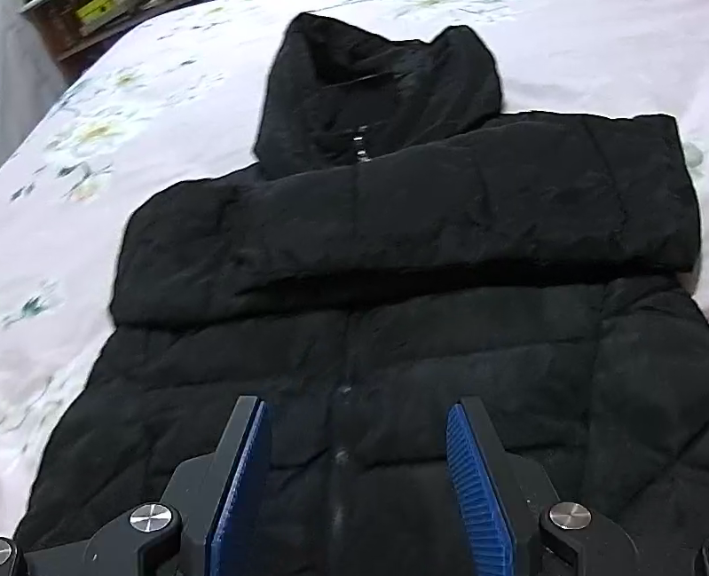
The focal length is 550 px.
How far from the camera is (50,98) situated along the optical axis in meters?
1.670

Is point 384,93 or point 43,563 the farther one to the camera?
point 384,93

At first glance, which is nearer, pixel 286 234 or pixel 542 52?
pixel 286 234

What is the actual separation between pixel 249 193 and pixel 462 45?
0.264 m

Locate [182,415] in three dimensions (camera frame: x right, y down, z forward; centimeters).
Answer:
(-11.5, 8.5, 34.6)

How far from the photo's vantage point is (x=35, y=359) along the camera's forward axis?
0.479m

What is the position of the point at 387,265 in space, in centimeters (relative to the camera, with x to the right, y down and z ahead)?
(2.2, -1.5, 37.2)

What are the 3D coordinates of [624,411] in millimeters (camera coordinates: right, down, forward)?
(145, 67, 265)

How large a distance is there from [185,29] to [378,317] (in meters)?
1.027

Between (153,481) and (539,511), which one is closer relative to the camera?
(539,511)

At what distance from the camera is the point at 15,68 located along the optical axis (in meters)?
1.503

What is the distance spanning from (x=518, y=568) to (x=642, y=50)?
67.5 centimetres

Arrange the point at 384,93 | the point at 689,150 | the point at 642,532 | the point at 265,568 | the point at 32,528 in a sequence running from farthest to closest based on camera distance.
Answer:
the point at 384,93
the point at 689,150
the point at 32,528
the point at 265,568
the point at 642,532

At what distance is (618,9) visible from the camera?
642mm

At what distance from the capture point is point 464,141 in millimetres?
407

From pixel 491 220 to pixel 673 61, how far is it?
0.388 metres

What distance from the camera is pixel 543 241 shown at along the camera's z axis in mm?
350

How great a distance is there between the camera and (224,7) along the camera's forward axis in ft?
3.804

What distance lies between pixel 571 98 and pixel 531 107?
4.5 cm

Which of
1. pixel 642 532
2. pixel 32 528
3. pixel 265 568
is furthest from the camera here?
pixel 32 528

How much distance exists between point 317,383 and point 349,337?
4.2 cm

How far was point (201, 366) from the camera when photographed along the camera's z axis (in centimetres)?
37.8

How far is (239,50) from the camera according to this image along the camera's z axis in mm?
884
